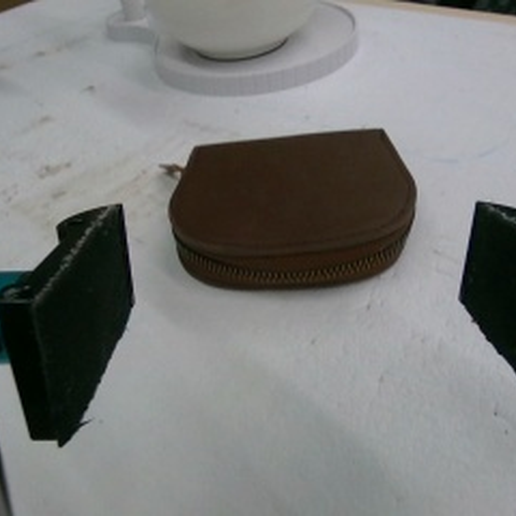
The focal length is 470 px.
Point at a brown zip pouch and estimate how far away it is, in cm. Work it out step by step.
Location: (293, 207)
Opposite edges: (172, 225), (416, 199)
Size in pixels = sqrt((416 - 172)**2 + (225 - 199)**2) = 245 px
Physical size ~ 10.0 cm
Depth = focal length * physical size / size in pixels = 470 * 10.0 / 245 = 19.2 cm
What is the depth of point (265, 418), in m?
0.159
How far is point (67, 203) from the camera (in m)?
0.263
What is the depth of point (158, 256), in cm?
22.3
